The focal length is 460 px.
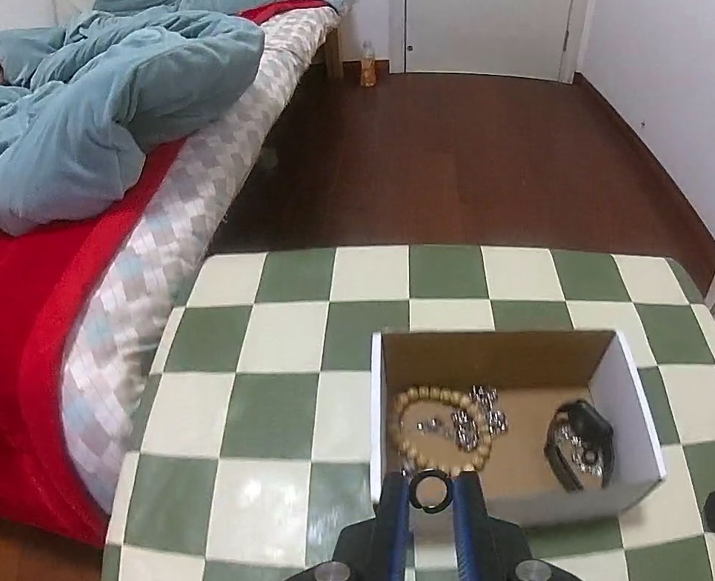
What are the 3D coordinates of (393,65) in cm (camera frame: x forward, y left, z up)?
(215.9, -14.5, 117.7)

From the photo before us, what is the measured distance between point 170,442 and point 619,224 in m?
1.35

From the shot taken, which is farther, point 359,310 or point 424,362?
point 359,310

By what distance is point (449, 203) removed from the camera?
132.8 cm

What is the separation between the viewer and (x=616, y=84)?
64.31 inches

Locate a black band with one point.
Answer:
(580, 448)

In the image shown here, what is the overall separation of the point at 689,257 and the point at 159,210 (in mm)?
1382

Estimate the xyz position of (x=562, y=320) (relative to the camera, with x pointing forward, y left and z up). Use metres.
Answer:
(0.399, -0.193, -0.025)

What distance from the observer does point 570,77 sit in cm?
207.1

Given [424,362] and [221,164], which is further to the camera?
[221,164]

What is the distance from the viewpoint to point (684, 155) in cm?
118.0

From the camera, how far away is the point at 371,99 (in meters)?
1.94

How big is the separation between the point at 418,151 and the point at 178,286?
121.9 centimetres

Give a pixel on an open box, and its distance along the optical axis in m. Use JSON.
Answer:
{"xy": [639, 411], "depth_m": 0.252}

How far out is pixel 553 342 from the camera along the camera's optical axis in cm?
31.0

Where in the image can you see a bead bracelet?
[406,441]

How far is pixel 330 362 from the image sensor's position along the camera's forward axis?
39.0 cm

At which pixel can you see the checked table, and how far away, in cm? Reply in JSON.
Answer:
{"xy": [276, 411], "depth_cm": 36.0}

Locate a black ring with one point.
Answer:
(428, 493)

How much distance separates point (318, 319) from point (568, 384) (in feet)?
0.76

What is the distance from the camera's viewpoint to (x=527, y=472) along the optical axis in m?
0.30

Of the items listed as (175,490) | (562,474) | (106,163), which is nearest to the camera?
(562,474)
